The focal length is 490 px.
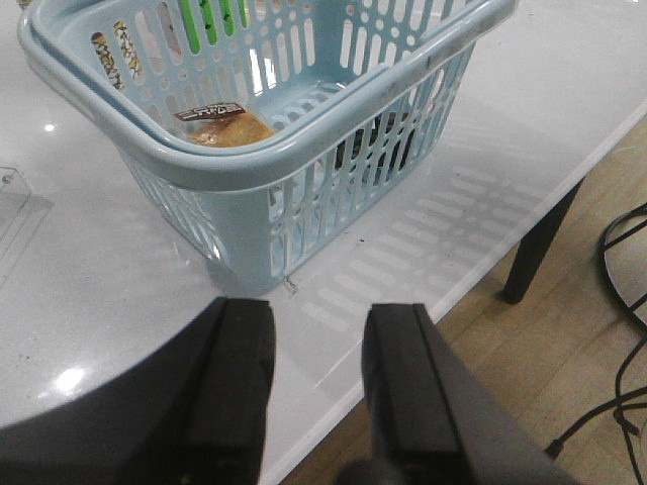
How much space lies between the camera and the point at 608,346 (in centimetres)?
124.4

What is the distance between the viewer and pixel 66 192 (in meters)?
0.47

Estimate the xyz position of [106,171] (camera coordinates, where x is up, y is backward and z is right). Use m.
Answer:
(0.048, -0.491, -0.214)

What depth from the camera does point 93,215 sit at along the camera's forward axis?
1.499 feet

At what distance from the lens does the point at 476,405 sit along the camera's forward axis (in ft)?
0.26

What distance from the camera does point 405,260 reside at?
42.6 cm

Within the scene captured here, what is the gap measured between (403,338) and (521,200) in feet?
1.34

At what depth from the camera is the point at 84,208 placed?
1.515ft

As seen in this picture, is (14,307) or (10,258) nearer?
(14,307)

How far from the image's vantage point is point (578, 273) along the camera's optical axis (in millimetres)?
1375

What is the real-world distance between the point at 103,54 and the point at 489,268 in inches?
13.78

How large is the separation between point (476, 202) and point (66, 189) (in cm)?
39.0

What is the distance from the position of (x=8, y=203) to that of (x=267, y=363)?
466 millimetres

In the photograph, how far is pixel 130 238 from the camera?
44.1cm

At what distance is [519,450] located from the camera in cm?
6.9

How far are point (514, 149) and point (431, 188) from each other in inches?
4.19

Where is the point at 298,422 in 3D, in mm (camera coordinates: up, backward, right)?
(-140, -345, -18)

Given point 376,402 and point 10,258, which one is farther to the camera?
point 10,258

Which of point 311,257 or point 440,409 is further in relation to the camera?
point 311,257

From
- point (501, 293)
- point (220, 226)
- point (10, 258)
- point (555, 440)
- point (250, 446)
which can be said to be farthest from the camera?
point (501, 293)

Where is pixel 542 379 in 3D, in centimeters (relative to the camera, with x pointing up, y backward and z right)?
(-38.0, -119.2, 52.0)

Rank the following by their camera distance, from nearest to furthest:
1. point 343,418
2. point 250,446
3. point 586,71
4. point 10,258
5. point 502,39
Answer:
point 250,446, point 343,418, point 10,258, point 586,71, point 502,39

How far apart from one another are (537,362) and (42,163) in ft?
3.77
